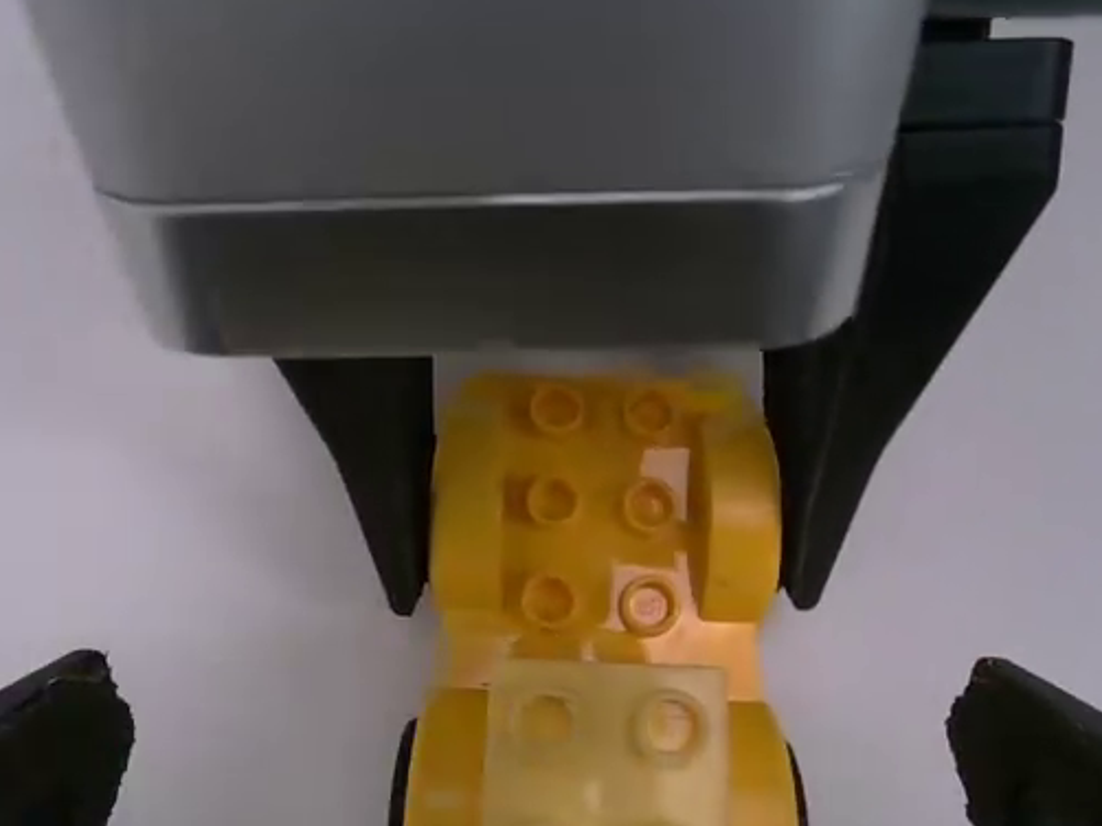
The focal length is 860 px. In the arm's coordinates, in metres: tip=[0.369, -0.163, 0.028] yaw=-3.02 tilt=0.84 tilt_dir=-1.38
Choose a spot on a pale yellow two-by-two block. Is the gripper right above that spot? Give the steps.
Pale yellow two-by-two block: pixel (606, 785)
Spot straight below the gripper: (549, 711)
Error right in the image ≈ 0.007 m
Error up in the image ≈ -0.009 m
Image right, in the arm's axes = (cos(yaw), sin(yaw)) = (cos(-3.02), sin(-3.02)) = (-0.993, -0.121)
Image up, in the arm's axes = (-sin(yaw), cos(yaw)) = (0.121, -0.993)
Move = error right · image right + error up · image up = 0.007 · (-0.993, -0.121) + (-0.009) · (0.121, -0.993) = (-0.008, 0.008) m
Goal = tip + move = (0.369, -0.163) + (-0.008, 0.008) = (0.361, -0.155) m
Length of the move = √((-0.008)² + 0.008²) = 0.011 m
Lined up (within 0.02 m)? 0.011 < 0.02, so yes
